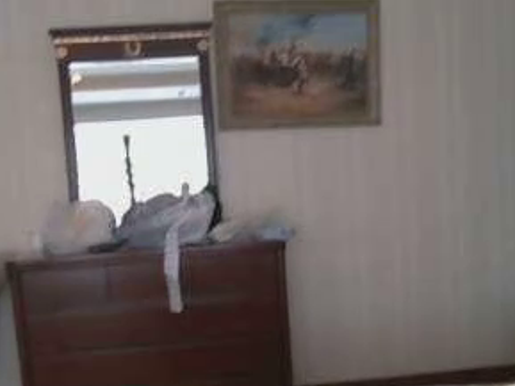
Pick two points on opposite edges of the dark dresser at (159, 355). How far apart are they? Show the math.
Physical size ≈ 114.5 cm
Endpoints: (22, 371), (288, 341)
Apparent size = √((288 - 22)² + (371 - 341)²) = 268 px
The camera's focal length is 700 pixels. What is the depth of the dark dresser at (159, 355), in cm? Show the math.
Depth = focal length × physical size / apparent size = 700 × 114.5 / 268 = 299.1 cm
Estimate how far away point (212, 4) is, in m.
3.375
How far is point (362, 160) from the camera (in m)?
3.556
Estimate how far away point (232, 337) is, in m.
3.061
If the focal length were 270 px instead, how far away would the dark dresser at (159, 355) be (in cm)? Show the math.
Depth = focal length × physical size / apparent size = 270 × 114.5 / 268 = 115.4 cm
